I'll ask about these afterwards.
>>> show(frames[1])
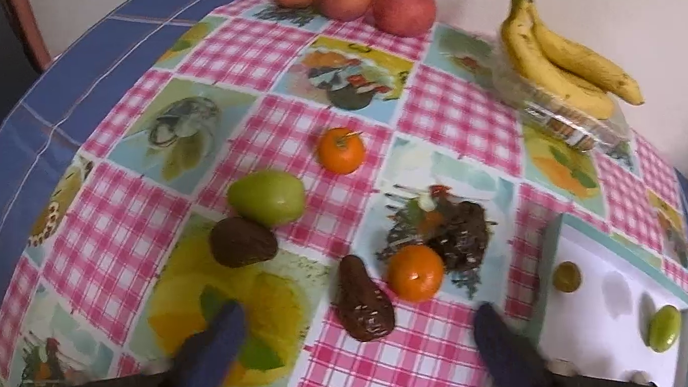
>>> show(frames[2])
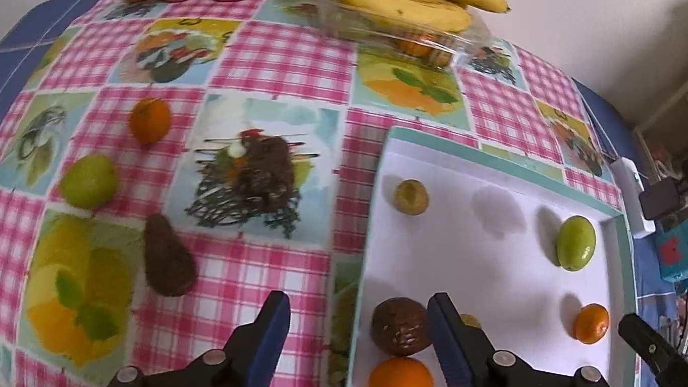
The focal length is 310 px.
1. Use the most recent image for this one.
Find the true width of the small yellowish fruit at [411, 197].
2.4 centimetres
